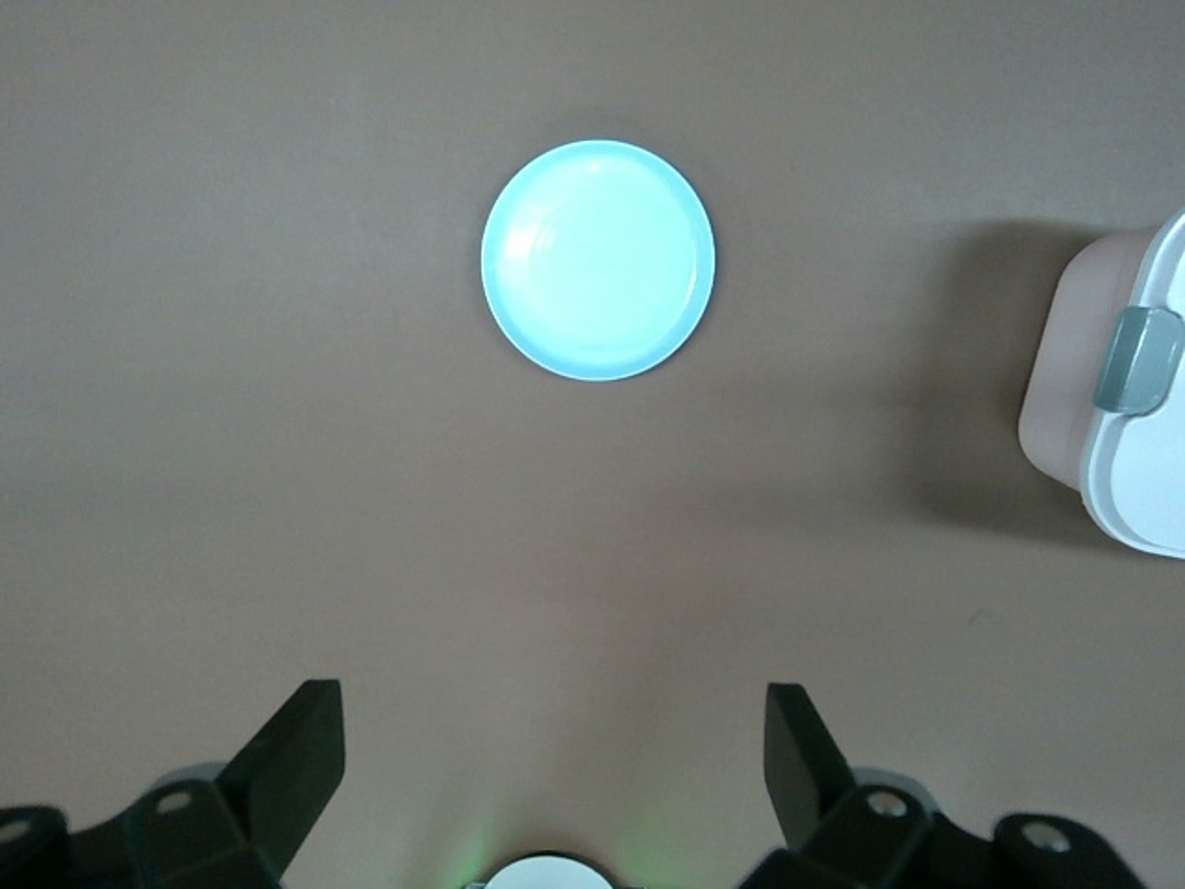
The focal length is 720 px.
Hey, how wide's the blue plate (centimetres)? Digits only.
18.5
How far away from the viewer does the blue plate sit (centimetres)? Digits only.
57.6
